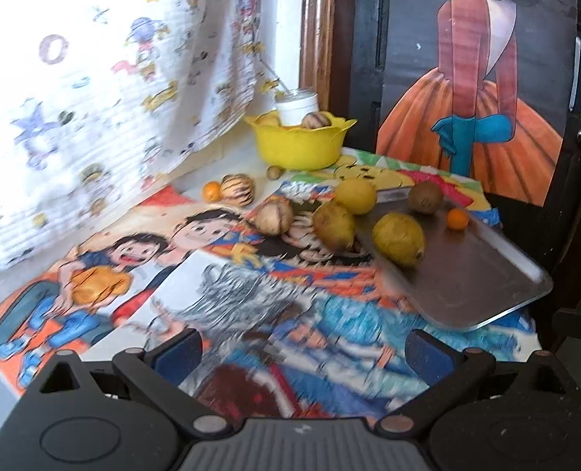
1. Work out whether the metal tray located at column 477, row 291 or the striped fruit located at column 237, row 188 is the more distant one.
The striped fruit.
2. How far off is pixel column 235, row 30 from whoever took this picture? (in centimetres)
About 49.0 centimetres.
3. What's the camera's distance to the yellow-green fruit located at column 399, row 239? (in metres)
About 0.330 metres.
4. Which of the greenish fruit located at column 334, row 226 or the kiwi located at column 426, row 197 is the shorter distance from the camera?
The greenish fruit.
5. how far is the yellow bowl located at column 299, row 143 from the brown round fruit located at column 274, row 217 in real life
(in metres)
About 0.228 metres.
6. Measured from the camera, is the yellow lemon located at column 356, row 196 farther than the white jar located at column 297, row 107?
No.
